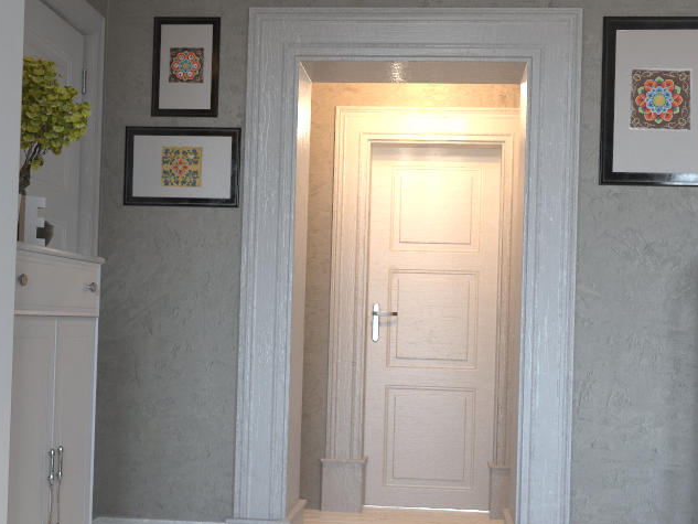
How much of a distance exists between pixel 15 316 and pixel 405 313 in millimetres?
3754

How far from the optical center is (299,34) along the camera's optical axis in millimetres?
4054

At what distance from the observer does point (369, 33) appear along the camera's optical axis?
13.2 ft

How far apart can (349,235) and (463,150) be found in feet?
2.89

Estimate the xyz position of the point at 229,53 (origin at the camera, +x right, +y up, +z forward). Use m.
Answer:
(-0.49, 0.86, 4.10)

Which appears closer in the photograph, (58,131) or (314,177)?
(58,131)

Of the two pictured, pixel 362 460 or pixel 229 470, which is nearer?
pixel 229 470

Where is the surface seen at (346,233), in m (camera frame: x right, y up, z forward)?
(-0.01, 0.17, 5.81)

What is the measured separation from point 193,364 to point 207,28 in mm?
1394

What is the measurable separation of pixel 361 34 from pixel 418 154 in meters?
2.01

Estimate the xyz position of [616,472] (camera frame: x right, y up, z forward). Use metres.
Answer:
(1.07, -0.84, 3.83)

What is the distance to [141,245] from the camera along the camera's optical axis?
4.08 metres

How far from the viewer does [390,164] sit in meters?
5.99

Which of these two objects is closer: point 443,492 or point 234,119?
point 234,119

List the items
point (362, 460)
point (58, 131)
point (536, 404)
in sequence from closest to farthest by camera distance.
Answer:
point (58, 131) < point (536, 404) < point (362, 460)

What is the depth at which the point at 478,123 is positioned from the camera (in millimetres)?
5781

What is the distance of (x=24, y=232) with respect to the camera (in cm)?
261

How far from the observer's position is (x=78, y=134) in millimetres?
2823

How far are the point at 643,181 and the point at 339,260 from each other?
90.6 inches

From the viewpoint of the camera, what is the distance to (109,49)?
13.6 feet

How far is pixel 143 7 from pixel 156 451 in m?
1.85

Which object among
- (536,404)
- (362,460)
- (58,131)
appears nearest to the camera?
(58,131)

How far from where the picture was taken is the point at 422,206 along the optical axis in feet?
19.5
